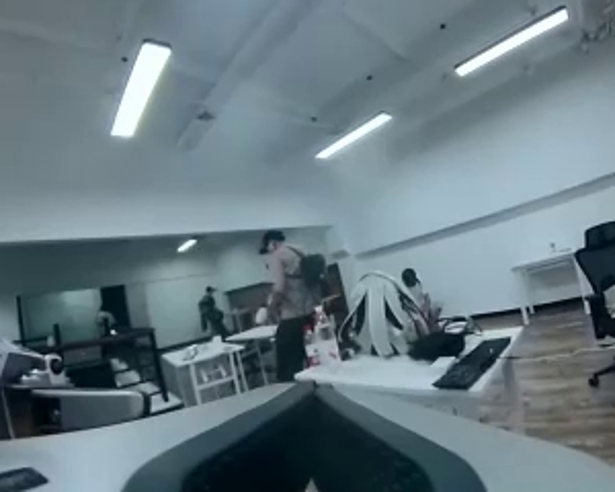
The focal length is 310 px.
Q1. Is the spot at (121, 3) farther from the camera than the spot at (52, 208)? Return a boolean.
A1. False

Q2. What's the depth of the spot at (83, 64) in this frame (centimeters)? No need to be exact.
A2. 256

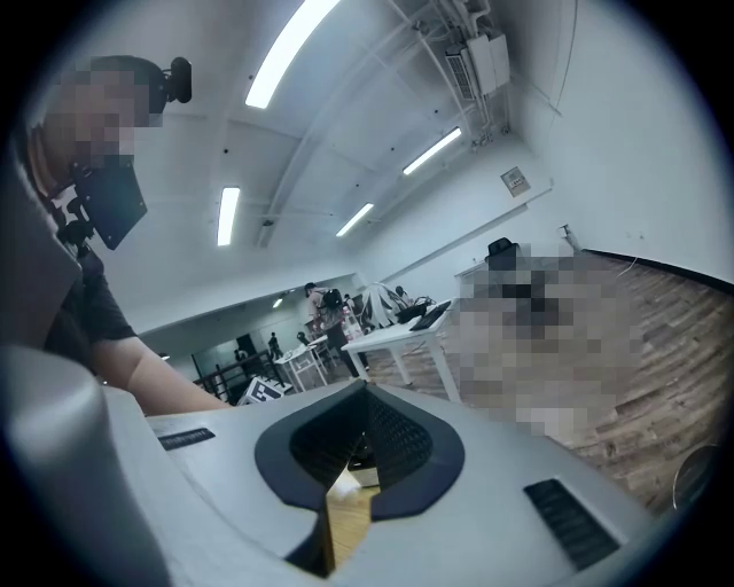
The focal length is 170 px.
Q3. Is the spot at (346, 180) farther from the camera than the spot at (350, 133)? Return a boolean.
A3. True

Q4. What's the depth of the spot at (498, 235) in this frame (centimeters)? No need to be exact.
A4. 331

